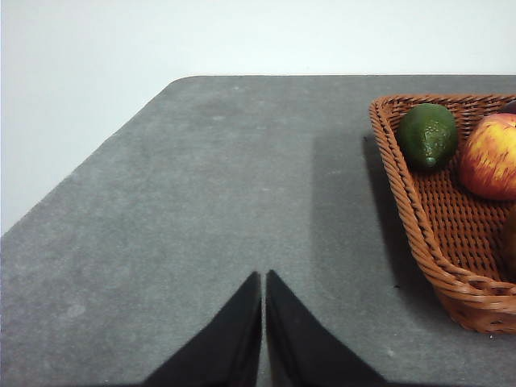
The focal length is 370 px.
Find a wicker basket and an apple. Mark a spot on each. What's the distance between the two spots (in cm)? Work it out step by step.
Wicker basket: pixel (419, 218), depth: about 23.4 cm
Apple: pixel (492, 156), depth: about 29.5 cm
Gap in the image plane: about 9.6 cm
Depth gap = 29.5 - 23.4 = 6.1 cm
Total distance = sqrt(gap in the image plane^2 + depth gap^2) = sqrt(9.6^2 + 6.1^2) = 11.4 cm
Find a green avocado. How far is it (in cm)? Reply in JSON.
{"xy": [427, 134], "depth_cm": 34.4}
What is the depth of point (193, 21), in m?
0.664
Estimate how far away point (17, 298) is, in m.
0.266
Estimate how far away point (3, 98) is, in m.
0.779
